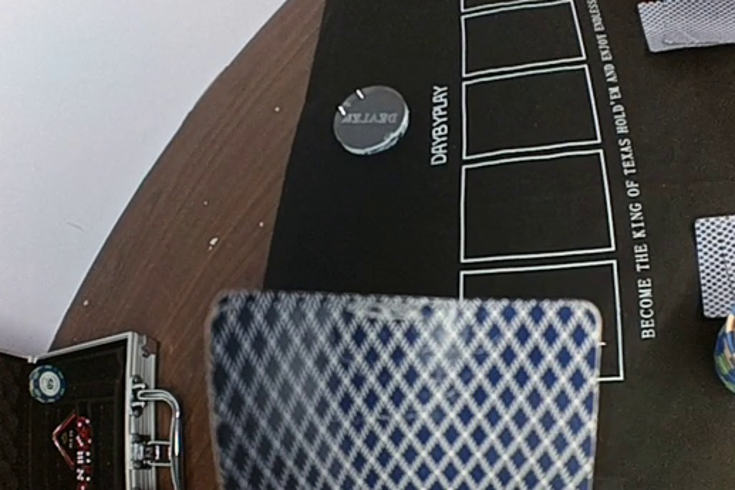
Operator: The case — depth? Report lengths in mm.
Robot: 316
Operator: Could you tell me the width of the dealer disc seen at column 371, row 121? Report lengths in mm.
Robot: 60
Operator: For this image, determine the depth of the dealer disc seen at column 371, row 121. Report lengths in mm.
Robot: 354
